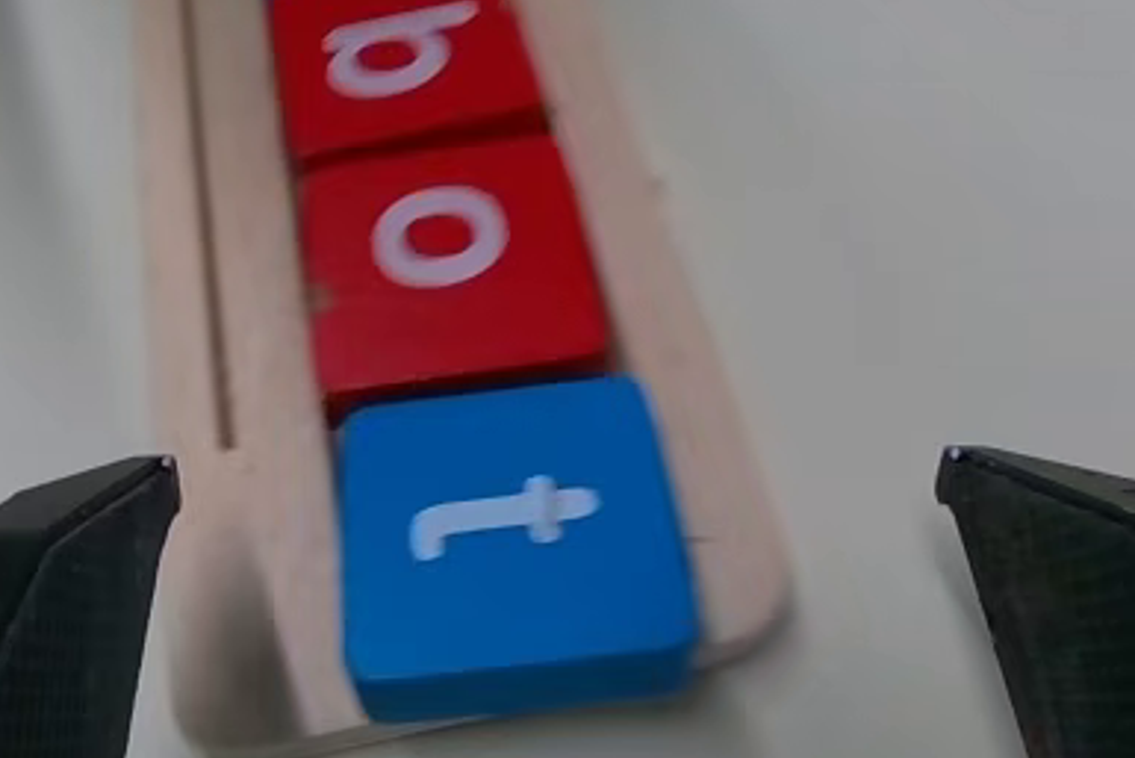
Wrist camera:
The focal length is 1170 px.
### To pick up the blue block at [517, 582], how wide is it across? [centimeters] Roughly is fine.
roughly 3 centimeters

